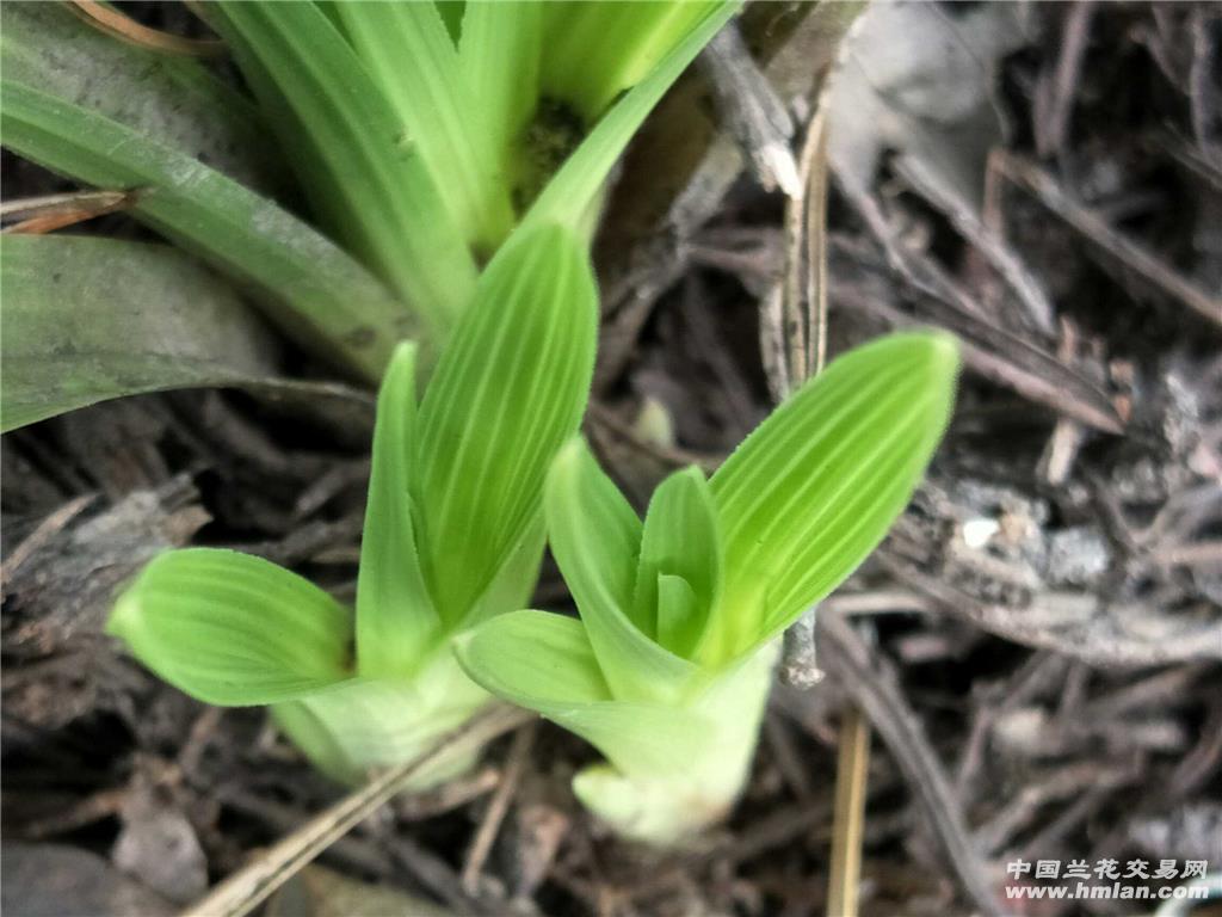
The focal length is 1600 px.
Estimate how far from the lens the orchid plant near (406, 545) is. I need it in metres. Number only. 0.122
The thin dry twig near (753, 110) is how far from the camera (metres)? Number only. 0.138
Is the surface at (8, 787) set back farther from the camera than the young leaf near (501, 410)? Reply YES or NO. YES
At what distance from the camera does the pale green leaf base near (384, 724) appear (metres)? Number only. 0.146
